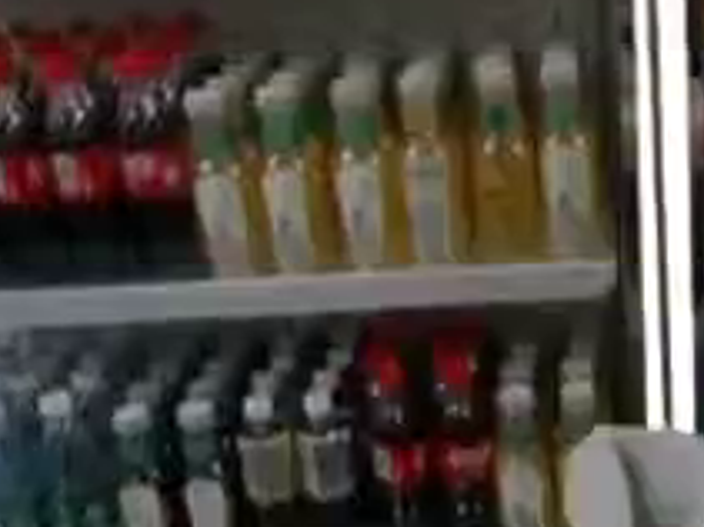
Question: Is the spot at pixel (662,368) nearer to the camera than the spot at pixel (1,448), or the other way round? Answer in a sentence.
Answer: The nearer one is the spot at pixel (662,368).

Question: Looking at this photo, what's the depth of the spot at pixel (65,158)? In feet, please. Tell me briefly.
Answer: 4.1 feet, roughly.

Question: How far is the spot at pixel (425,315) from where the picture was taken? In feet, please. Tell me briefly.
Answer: About 4.5 feet.

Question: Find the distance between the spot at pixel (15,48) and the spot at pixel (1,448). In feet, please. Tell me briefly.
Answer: Best guess: 1.5 feet.

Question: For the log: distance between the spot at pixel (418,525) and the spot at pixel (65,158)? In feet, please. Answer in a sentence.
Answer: The distance is about 1.8 feet.

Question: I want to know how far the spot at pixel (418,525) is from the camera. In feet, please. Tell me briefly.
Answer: Looks like 4.2 feet.

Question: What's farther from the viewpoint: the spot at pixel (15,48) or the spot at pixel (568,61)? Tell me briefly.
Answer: Looks like the spot at pixel (15,48).

